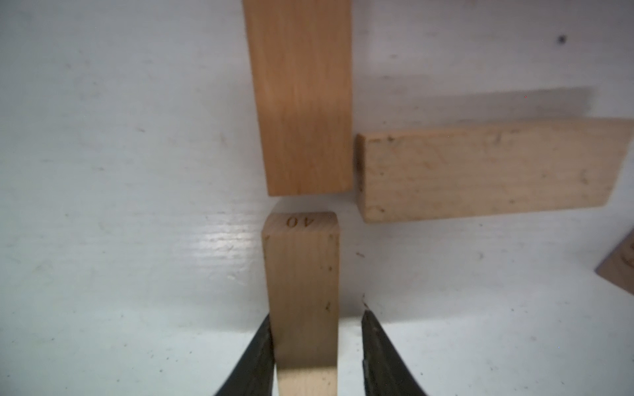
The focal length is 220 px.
<question>Which way must you shift to be aligned with the light-tan wooden block at (527,165): left or right?</question>
<answer>right</answer>
<question>What distance is the light-tan wooden block at (527,165) from the camera at? Use meters. Number only.</question>
<answer>0.058</answer>
